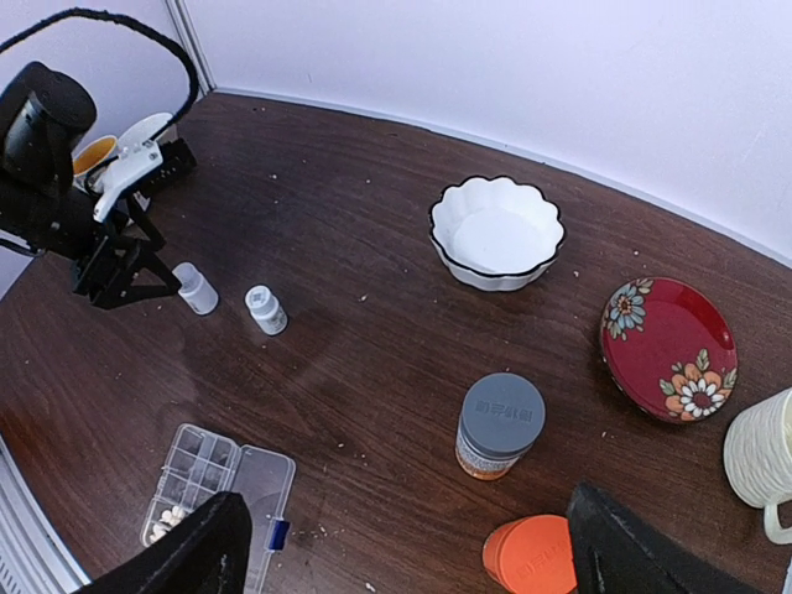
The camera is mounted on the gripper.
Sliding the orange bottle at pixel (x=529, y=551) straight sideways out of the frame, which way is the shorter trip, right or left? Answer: right
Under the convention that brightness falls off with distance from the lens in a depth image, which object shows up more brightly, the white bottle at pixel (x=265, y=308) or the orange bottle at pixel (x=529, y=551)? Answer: the orange bottle
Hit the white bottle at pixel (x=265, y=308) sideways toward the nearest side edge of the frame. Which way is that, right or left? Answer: left
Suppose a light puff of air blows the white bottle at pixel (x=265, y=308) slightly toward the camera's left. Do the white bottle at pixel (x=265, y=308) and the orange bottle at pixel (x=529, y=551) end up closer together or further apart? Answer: further apart
